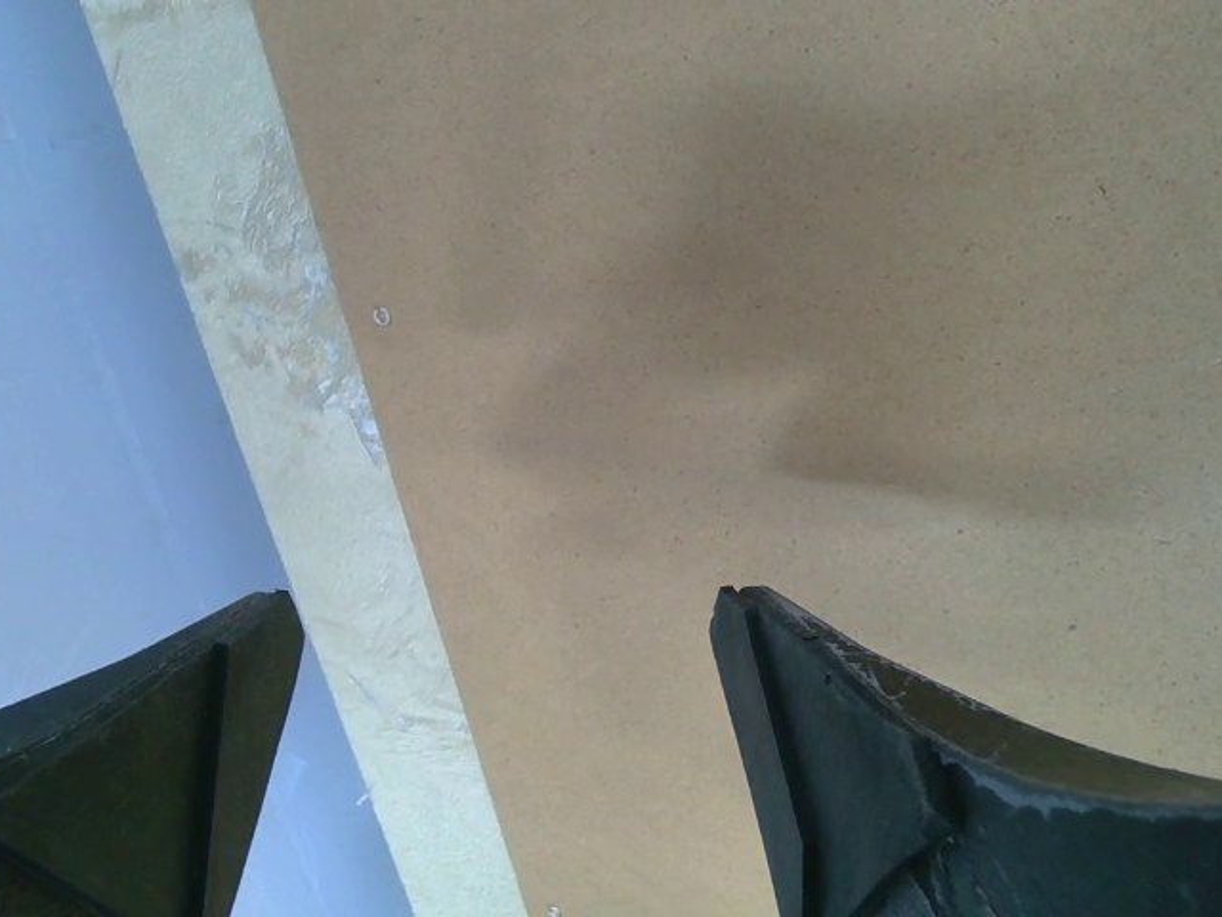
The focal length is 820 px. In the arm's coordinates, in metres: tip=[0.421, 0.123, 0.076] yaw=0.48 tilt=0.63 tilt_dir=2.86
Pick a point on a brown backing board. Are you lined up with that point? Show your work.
Brown backing board: pixel (860, 281)
Where the gripper would land, going straight down: (632, 489)
Offset right in the image: about 0.044 m
Offset up in the image: about 0.053 m
Image right, in the arm's axes = (cos(yaw), sin(yaw)) = (cos(0.48), sin(0.48)) = (0.887, 0.462)
Image up, in the arm's axes = (-sin(yaw), cos(yaw)) = (-0.462, 0.887)
Move = offset right * image right + offset up * image up = 0.044 * (0.887, 0.462) + 0.053 * (-0.462, 0.887) = (0.015, 0.067) m
Goal = tip + move = (0.421, 0.123) + (0.015, 0.067) = (0.436, 0.190) m
Distance to move = sqrt(0.015^2 + 0.067^2) = 0.069 m
Lined up (within 0.02 m)? 0.069 >= 0.02, so no
